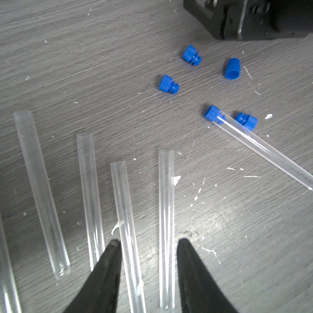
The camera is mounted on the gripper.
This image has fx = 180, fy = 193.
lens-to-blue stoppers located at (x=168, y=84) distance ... 18.7 centimetres
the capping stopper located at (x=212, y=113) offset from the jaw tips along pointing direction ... 12.5 centimetres
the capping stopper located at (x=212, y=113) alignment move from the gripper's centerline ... right by 7.4 centimetres, up by 3.7 centimetres
